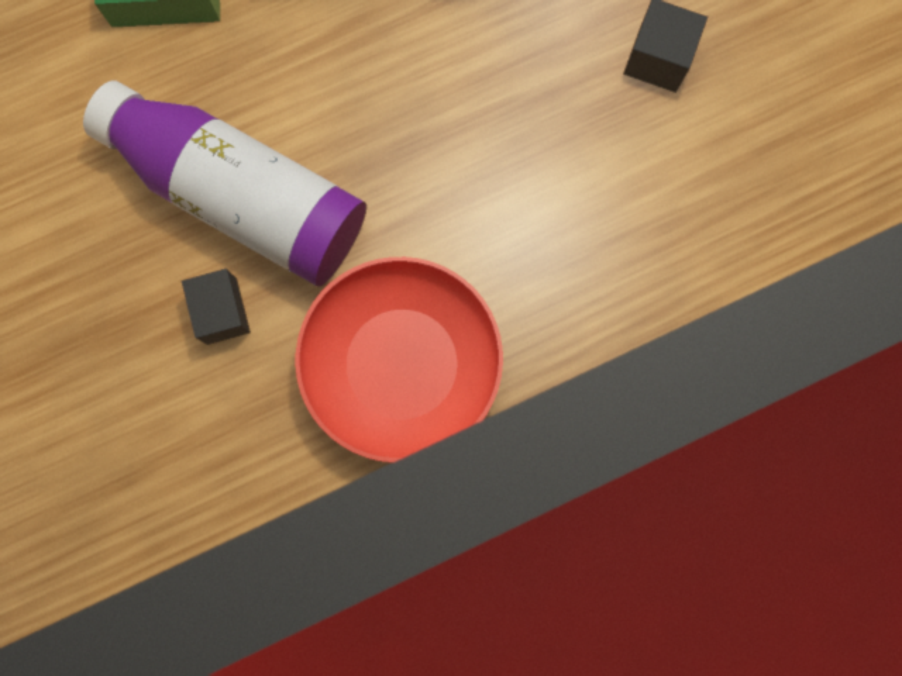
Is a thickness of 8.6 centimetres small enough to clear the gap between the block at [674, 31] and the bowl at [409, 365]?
Yep
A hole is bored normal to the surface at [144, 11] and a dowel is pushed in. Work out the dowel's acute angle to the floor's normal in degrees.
About 90°
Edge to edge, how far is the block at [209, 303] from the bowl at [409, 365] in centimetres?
About 2.9 centimetres
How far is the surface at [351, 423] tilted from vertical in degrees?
About 53°
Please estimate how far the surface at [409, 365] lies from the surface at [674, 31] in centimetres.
About 20.8 centimetres
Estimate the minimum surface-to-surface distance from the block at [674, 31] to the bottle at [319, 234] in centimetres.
About 15.0 centimetres
